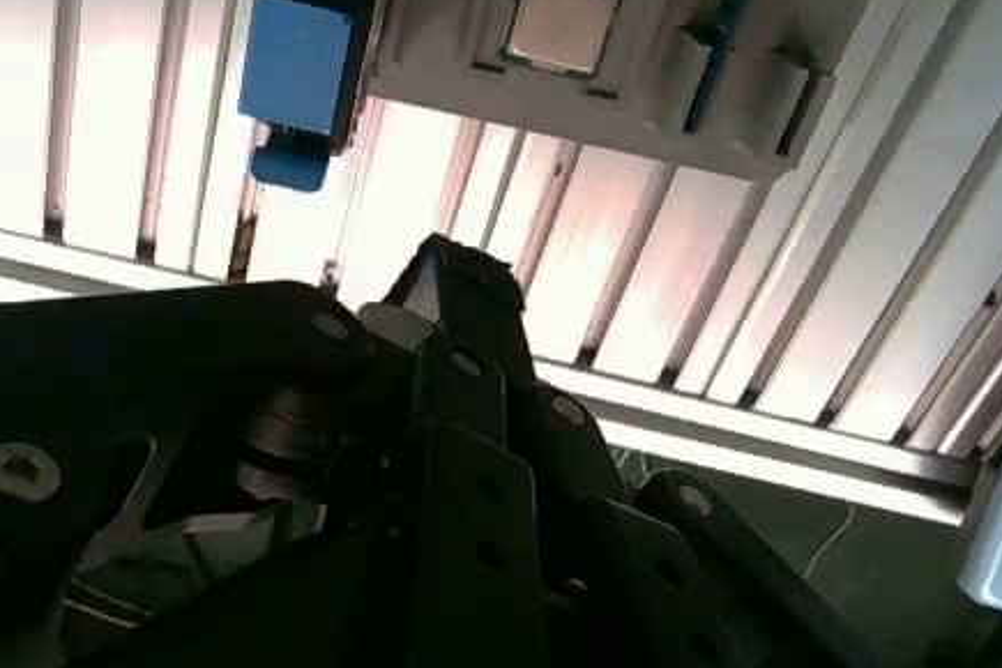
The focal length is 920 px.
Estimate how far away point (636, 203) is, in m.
0.377
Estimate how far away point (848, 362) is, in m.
0.411
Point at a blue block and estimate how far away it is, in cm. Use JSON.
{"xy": [298, 40], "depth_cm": 19.0}
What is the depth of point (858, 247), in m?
0.382
